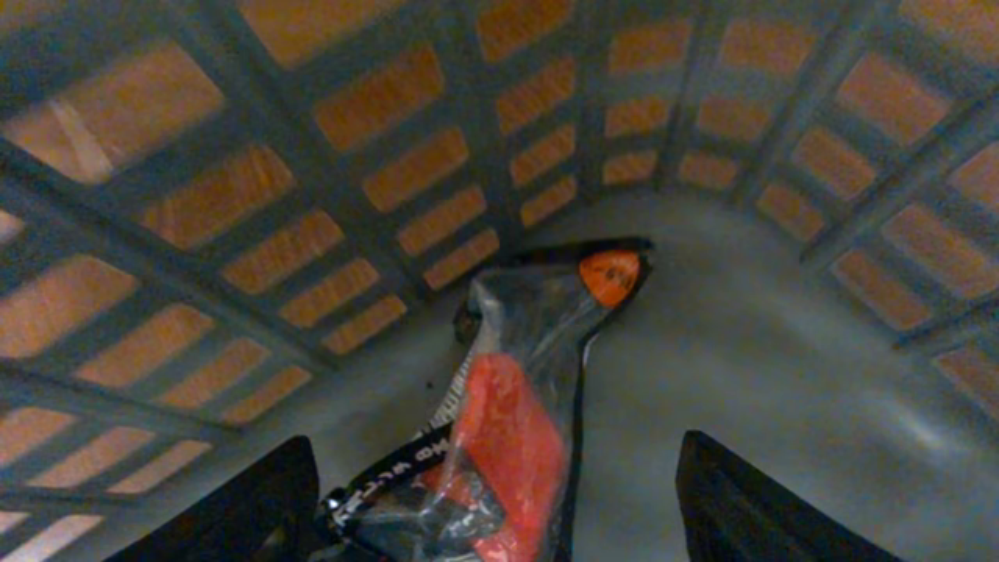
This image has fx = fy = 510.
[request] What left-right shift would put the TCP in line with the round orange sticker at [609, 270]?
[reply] About 3.2 centimetres right.
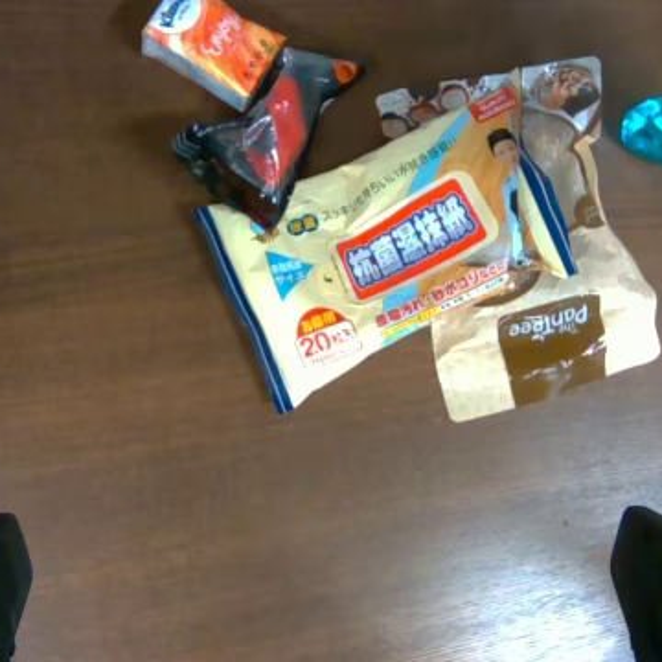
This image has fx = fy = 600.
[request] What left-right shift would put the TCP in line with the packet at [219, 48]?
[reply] About 6.3 centimetres left.
